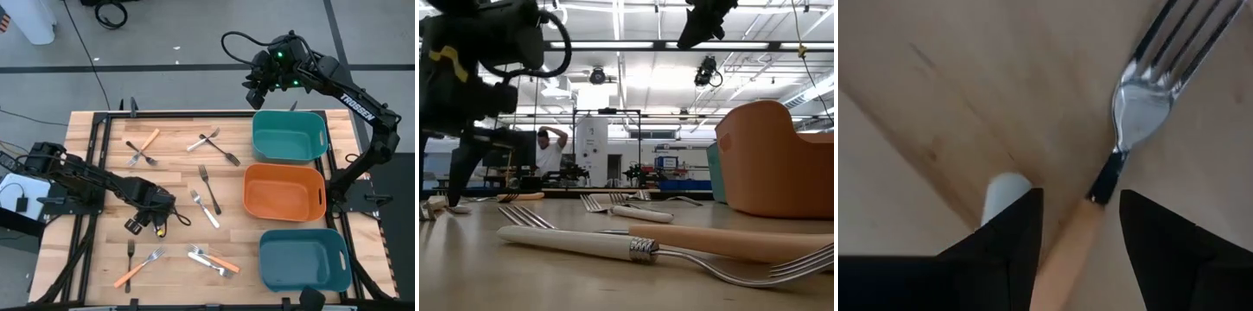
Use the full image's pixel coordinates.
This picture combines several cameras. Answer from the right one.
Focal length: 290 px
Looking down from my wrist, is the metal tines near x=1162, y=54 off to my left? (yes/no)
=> no
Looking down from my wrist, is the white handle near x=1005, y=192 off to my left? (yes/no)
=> yes
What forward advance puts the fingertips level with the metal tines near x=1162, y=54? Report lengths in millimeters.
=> Something like 15 mm.
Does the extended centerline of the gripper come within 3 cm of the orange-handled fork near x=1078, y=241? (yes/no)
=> yes
